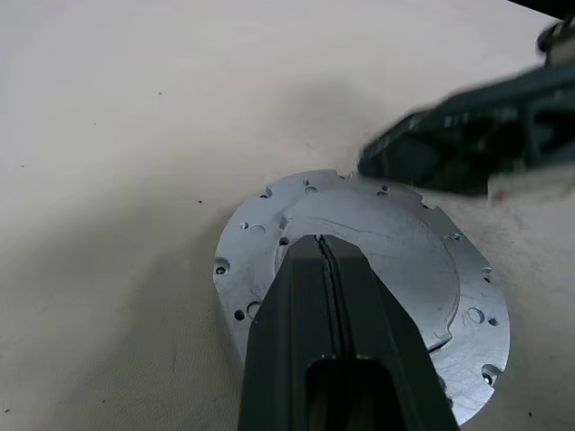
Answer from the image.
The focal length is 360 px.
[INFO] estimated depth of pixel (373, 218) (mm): 129
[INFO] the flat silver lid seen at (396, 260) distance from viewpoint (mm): 121
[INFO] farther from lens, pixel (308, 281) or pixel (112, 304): pixel (112, 304)
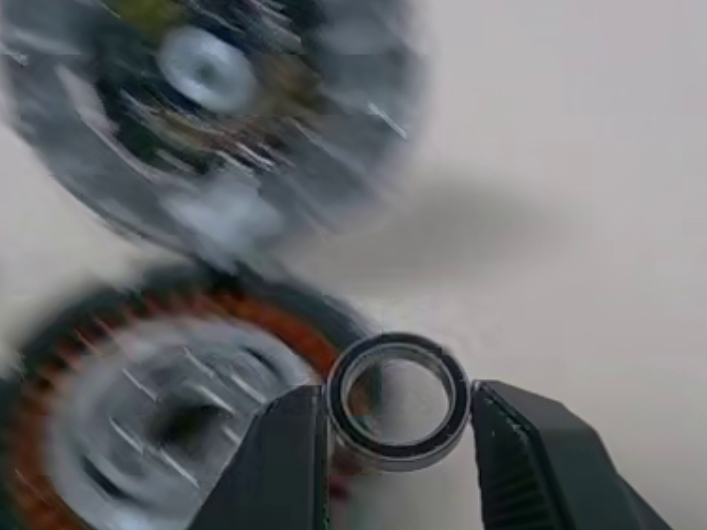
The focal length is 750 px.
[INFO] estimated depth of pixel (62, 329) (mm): 175
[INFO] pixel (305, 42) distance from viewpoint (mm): 163
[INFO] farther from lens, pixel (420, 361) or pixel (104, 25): pixel (104, 25)
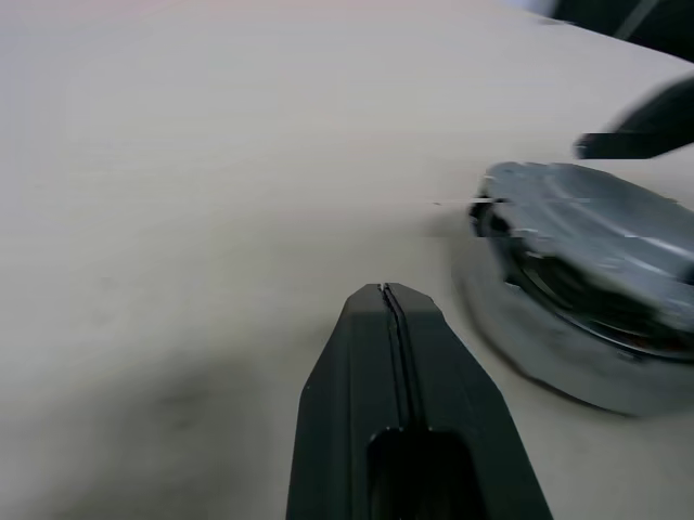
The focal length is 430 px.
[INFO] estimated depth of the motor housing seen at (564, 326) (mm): 113
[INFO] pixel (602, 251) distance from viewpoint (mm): 115
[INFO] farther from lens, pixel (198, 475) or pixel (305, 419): pixel (198, 475)
